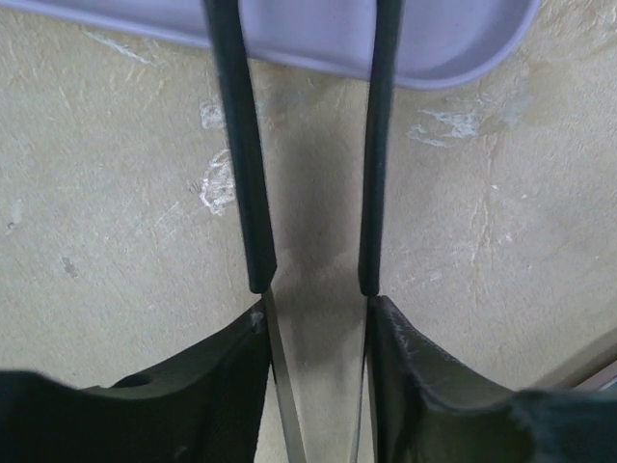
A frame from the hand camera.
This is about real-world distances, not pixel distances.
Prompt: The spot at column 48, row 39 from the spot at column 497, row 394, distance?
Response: Straight line: 0.157 metres.

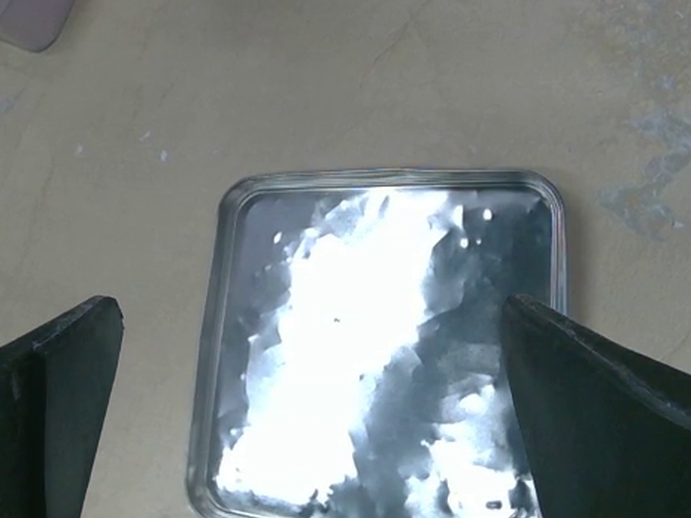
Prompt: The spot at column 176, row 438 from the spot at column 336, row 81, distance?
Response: Straight line: 0.222 metres.

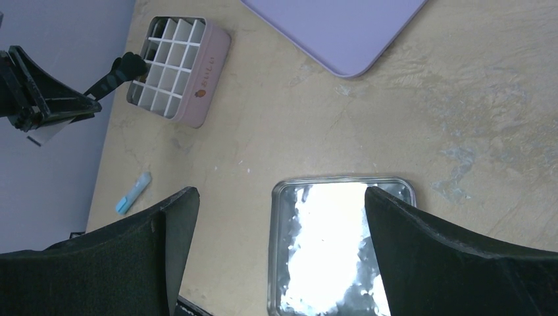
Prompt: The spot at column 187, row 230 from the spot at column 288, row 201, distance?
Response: Straight line: 0.264 metres.

